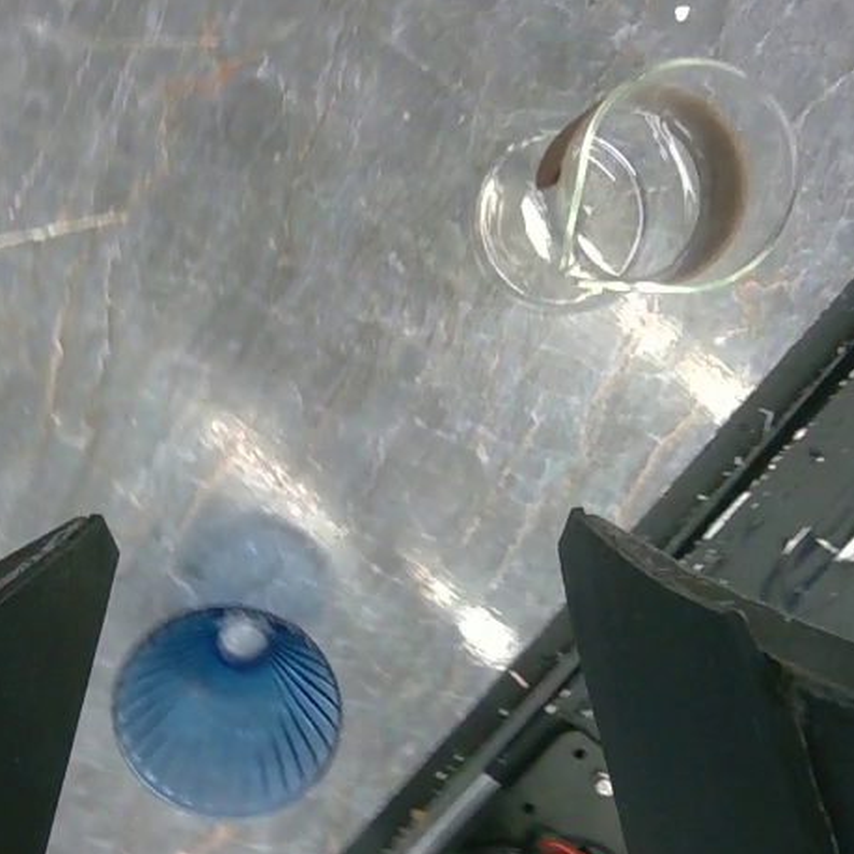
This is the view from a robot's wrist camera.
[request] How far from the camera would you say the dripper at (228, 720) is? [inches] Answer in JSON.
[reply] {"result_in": 13.3}
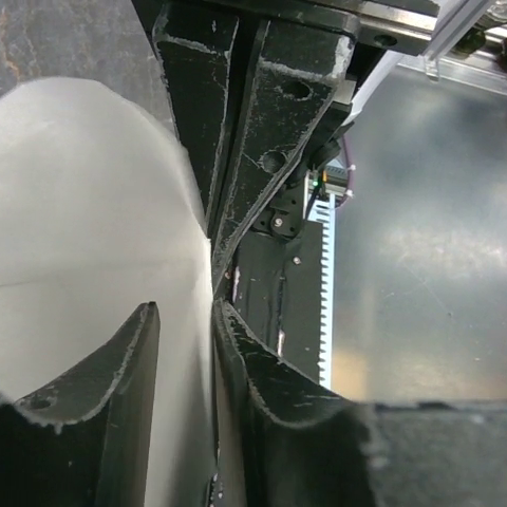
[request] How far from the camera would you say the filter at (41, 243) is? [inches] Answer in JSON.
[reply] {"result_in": 7.3}
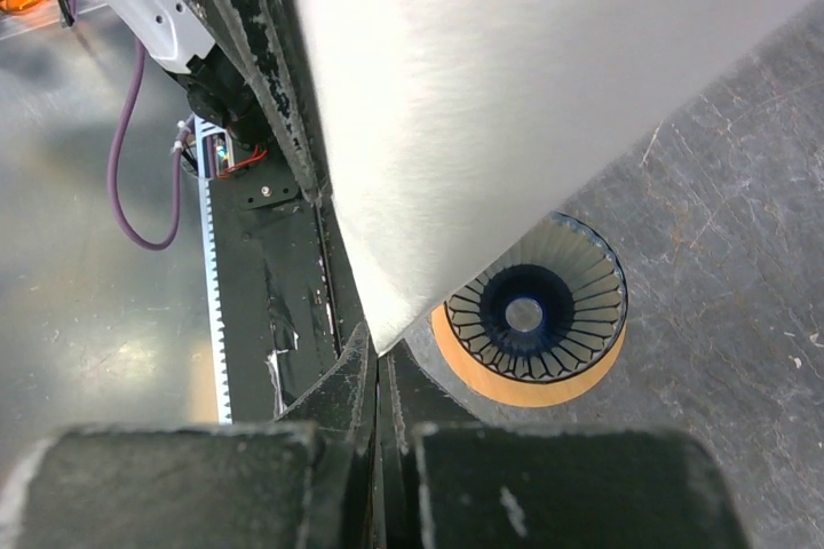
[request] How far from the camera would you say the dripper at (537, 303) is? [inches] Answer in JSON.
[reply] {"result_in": 13.0}
